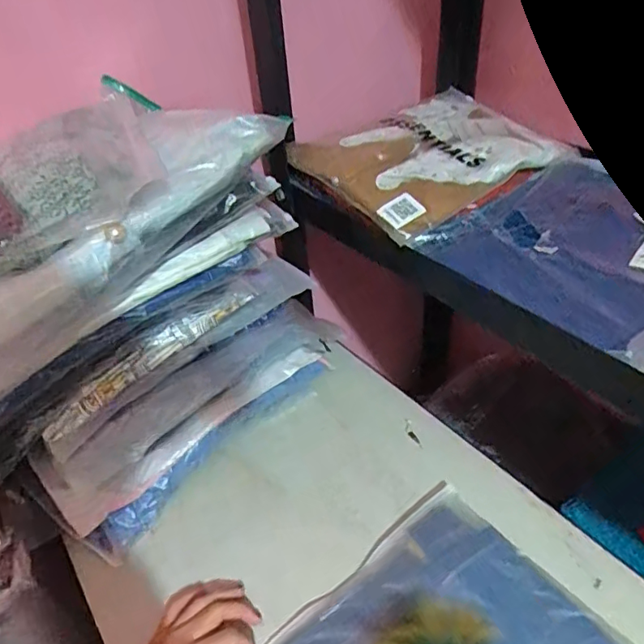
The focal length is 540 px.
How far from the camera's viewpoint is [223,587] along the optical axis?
53.8 cm

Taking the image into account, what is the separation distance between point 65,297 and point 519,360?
34.43 inches

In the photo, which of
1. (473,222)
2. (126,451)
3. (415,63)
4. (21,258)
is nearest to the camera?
(21,258)

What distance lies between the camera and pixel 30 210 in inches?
19.78

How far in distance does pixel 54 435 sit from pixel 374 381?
39.4cm

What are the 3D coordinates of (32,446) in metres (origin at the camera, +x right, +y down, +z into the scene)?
(-0.309, 0.133, 0.573)

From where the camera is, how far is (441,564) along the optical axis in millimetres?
528

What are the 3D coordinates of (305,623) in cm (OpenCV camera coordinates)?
(-1.6, 28.8, 51.3)

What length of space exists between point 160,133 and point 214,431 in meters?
0.35

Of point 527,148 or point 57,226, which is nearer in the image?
point 57,226

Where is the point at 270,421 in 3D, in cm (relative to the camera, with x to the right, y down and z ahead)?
(-6.8, 13.2, 71.0)

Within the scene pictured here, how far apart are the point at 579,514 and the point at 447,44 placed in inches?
30.30

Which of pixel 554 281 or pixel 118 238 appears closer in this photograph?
pixel 118 238

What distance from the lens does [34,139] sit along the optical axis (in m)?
0.55

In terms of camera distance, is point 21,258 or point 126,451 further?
point 126,451

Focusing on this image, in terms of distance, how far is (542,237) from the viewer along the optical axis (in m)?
0.64

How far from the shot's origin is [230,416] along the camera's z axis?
65.6cm

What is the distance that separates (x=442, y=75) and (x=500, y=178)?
0.28 m

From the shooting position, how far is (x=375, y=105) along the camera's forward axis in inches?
35.32

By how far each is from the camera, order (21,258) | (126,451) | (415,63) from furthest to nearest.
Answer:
(415,63) → (126,451) → (21,258)

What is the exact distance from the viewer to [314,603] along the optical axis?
531mm

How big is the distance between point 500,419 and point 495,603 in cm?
64.6

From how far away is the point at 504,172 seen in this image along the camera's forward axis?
700 millimetres
